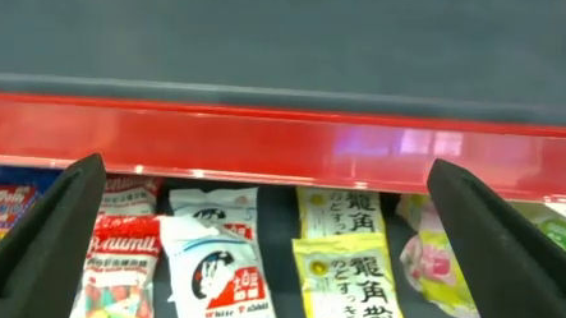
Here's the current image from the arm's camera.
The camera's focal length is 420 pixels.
**Say the depth of the spot at pixel (88, 97).**
approximately 21.3 centimeters

**Say the depth of the snack packets at pixel (212, 291).**
approximately 52.6 centimeters

**Say the depth of the spot at pixel (130, 157).**
approximately 21.7 centimeters

**Say the depth of the spot at pixel (400, 10).**
approximately 29.6 centimeters

**Say the depth of the spot at pixel (325, 207).**
approximately 65.9 centimeters

**Say the depth of the spot at pixel (496, 109).**
approximately 22.1 centimeters

